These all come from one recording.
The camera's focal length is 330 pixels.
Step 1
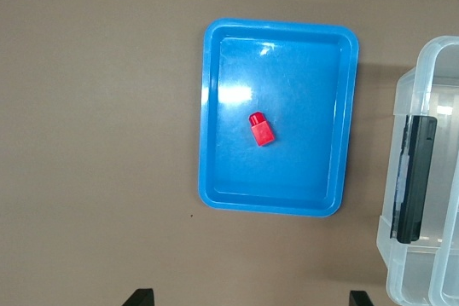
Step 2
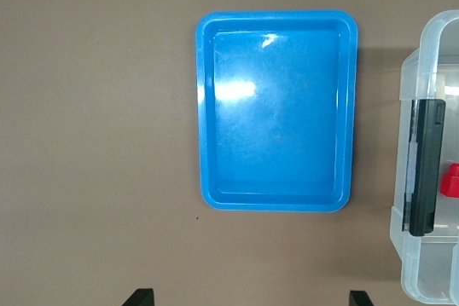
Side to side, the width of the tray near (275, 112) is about 10.5 in.
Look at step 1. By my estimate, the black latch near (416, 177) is 17.6 in from the camera.
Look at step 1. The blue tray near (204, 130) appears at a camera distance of 23.4 in.
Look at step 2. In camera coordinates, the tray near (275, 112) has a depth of 23.1 in.
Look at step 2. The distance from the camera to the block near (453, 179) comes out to 21.9 in.
